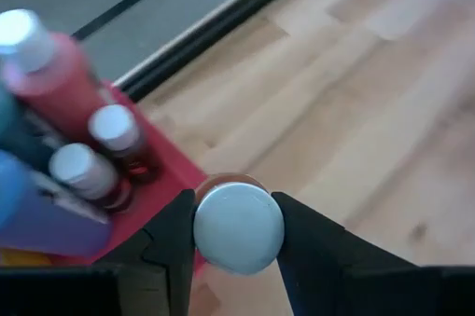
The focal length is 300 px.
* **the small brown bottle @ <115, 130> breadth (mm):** 27
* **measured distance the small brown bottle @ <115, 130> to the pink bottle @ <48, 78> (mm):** 50
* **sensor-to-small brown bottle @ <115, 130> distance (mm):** 205
